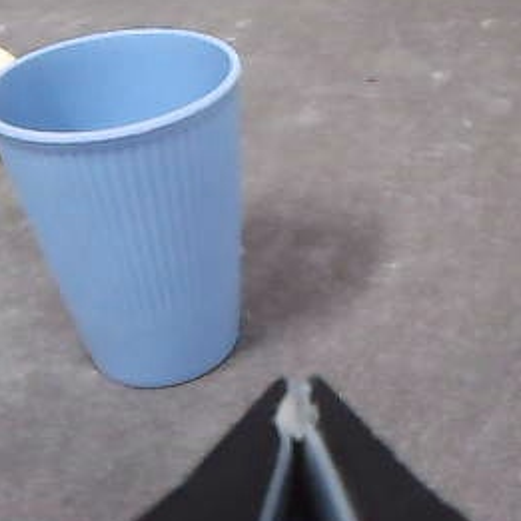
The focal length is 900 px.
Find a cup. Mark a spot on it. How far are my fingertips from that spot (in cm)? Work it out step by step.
Where the fingertips would meet: at (298, 400), depth ≈ 13.4 cm
Cup: at (116, 104), depth ≈ 32.3 cm
Forward = object depth − fingertip depth = 32.3 − 13.4 = 18.9 cm
Right of the fingertips ≈ -6.5 cm
Down from the fingertips ≈ -7.0 cm
Total distance = √(forward² + right² + down²) = √(18.9² + (-6.5)² + (-7.0)²) = 21.2 cm
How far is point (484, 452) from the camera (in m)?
0.281
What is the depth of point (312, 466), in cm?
10.8
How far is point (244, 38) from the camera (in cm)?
58.6
